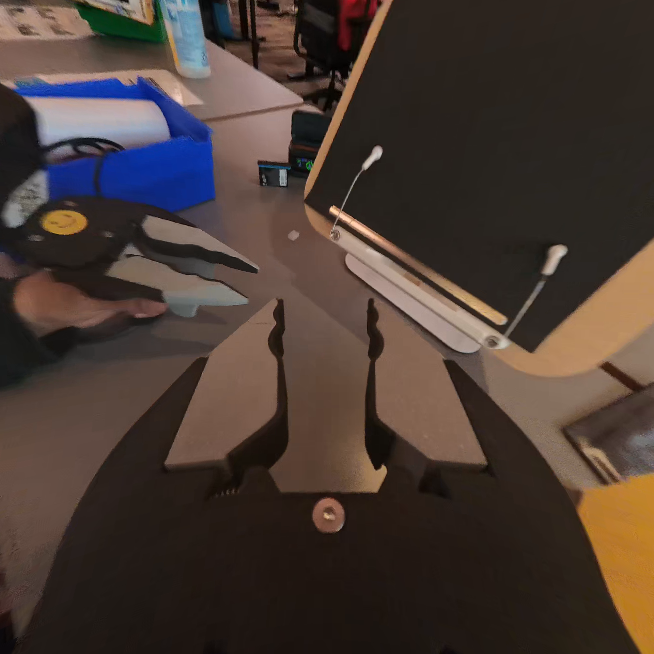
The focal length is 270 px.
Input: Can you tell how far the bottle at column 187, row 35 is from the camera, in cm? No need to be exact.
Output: 64 centimetres
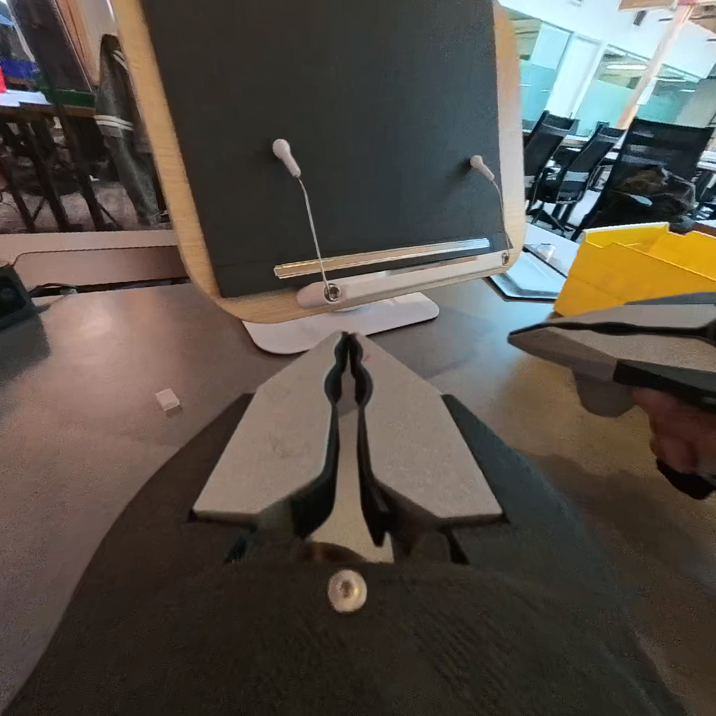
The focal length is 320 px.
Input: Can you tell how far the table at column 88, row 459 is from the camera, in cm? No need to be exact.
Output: 19 centimetres
